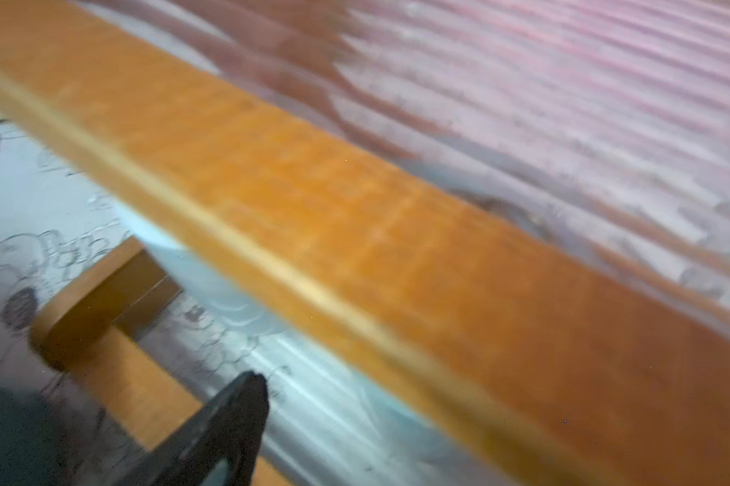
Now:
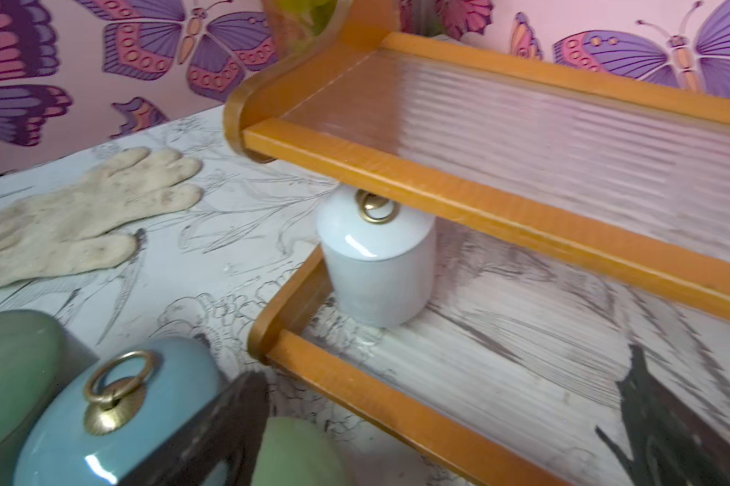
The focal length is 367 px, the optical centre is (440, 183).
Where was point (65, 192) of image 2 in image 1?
out of view
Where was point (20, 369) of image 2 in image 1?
out of view
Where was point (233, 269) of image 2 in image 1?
[100, 201]
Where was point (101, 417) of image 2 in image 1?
out of view
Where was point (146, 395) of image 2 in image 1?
out of view
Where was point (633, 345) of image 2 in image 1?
hidden
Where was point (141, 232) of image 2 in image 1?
out of view
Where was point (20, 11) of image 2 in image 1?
out of view
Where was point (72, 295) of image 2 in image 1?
out of view
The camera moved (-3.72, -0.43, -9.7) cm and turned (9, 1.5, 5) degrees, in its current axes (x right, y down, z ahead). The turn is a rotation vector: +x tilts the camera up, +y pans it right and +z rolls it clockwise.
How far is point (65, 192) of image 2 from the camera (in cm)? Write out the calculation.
Same point in image 1: out of view, so can't triangulate
Estimated depth ≈ 36.5 cm
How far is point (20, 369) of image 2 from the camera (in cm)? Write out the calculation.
Same point in image 1: out of view, so can't triangulate
Estimated depth ≈ 16.6 cm
